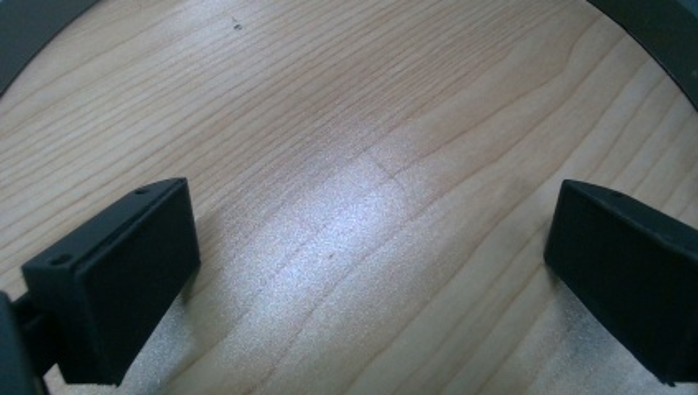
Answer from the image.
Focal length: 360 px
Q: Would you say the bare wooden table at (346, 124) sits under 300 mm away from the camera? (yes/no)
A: yes
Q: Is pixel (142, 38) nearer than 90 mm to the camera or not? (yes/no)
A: no
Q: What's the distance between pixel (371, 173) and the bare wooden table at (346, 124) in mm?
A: 19 mm
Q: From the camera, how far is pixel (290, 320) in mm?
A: 90 mm
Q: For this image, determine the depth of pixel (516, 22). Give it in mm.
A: 131 mm
